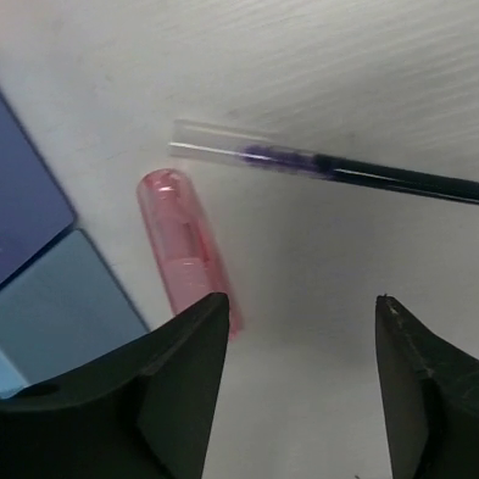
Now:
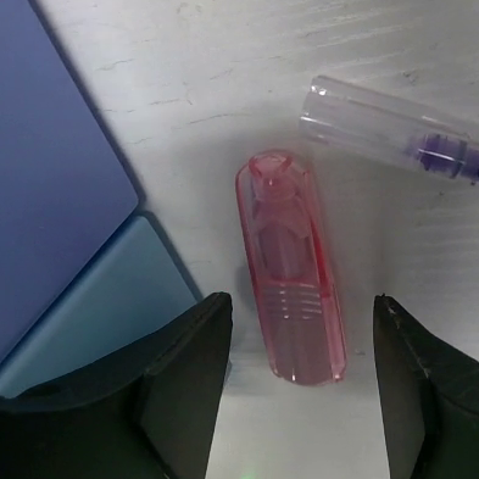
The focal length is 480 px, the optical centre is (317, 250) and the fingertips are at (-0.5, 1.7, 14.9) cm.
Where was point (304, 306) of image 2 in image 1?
[193, 275]
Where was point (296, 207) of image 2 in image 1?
[179, 204]
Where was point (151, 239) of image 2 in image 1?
[82, 246]
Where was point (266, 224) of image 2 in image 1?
[160, 219]
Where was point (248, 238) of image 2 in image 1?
[150, 232]
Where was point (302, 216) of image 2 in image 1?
[184, 210]
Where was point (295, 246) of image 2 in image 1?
[182, 232]
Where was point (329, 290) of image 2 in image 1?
[210, 261]
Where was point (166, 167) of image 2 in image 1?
[91, 191]
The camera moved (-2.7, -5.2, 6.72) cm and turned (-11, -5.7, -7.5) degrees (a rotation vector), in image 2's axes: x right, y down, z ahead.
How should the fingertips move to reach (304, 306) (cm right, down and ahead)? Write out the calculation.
In image 1: (193, 275)
Lens distortion: small
Corrected for the turn = (193, 275) rotated by (11, 5.7, 7.5) degrees = (246, 170)
Disparity in y = 170 - 306 = -136 px
Pixels from centre = 170 - 250 = -80 px
Depth = (focal length * move down - pixels from centre * move ahead) / disparity = (480 * (-5.2) - (-80) * 6.72) / (-136) = (-2496 - (-537.6)) / (-136) = -1958.4 / (-136) = 14.4 cm
Right of the camera = (x - centre x) * depth / focal length = (304 - 317) * 14.4 / 480 = -0.4 cm
Down from the camera = (y - centre y) * depth / focal length = (306 - 250) * 14.4 / 480 = 1.7 cm
Offset = (right, down, depth) - fingertips = (-0.4, 1.7, 14.4) - (-0.5, 1.7, 14.9) = (0.1, 0.0, -0.5) cm
Between the fingers? yes
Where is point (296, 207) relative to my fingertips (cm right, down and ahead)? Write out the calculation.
In image 1: (179, 204)
Lens distortion: small
Corrected for the turn = (179, 204) rotated by (11, 5.7, 7.5) degrees = (238, 95)
Disparity in y = 95 - 207 = -112 px
Pixels from centre = 95 - 250 = -155 px
Depth = (focal length * move down - pixels from centre * move ahead) / disparity = (480 * (-5.2) - (-155) * 6.72) / (-112) = (-2496 - (-1041.6)) / (-112) = -1454.4 / (-112) = 13.0 cm
Right of the camera = (x - centre x) * depth / focal length = (296 - 317) * 13.0 / 480 = -0.6 cm
Down from the camera = (y - centre y) * depth / focal length = (207 - 250) * 13.0 / 480 = -1.2 cm
Offset = (right, down, depth) - fingertips = (-0.6, -1.2, 13.0) - (-0.5, 1.7, 14.9) = (-0.1, -2.9, -1.9) cm
Between the fingers? no
